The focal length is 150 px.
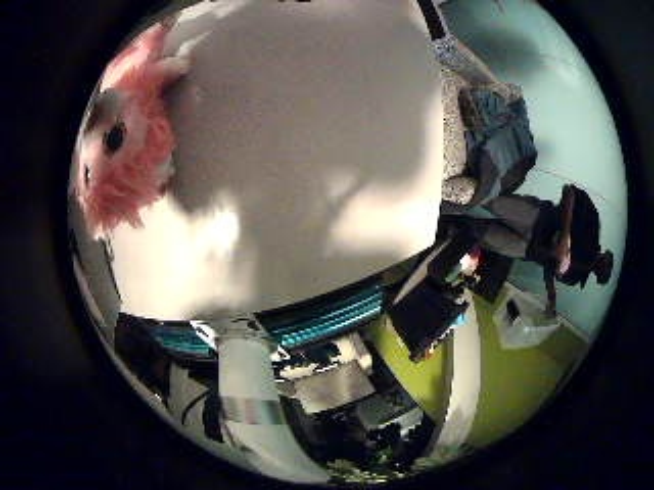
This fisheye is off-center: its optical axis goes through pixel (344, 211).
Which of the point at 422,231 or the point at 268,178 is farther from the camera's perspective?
the point at 422,231

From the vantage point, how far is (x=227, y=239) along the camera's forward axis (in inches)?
4.42

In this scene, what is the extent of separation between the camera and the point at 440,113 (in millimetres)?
172

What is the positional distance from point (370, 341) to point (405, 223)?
2.26 meters

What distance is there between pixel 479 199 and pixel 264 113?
2.874 feet

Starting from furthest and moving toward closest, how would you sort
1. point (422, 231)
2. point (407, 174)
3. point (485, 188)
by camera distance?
point (485, 188), point (422, 231), point (407, 174)

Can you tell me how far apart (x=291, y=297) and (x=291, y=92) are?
20.6 cm

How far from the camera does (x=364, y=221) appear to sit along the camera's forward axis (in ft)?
0.55

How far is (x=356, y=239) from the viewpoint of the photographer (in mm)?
170

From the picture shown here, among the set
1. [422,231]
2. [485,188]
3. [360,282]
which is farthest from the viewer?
[485,188]

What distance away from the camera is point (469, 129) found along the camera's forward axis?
0.69 meters

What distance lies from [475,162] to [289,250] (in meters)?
1.04

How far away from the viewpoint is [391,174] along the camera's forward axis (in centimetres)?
16.5

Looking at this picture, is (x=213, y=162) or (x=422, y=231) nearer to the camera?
(x=213, y=162)

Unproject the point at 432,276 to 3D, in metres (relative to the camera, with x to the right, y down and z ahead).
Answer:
(0.515, 0.415, 0.798)

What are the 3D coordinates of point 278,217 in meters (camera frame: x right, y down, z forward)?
(-0.060, 0.008, 0.128)

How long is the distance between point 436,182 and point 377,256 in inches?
5.35

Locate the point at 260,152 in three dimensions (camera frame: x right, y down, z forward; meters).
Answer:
(-0.068, -0.044, 0.107)

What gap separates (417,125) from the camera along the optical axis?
161 mm

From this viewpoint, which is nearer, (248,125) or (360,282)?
(248,125)

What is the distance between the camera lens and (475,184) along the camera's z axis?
24.47 inches

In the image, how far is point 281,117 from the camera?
0.10 meters

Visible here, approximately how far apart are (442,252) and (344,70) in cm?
102.9
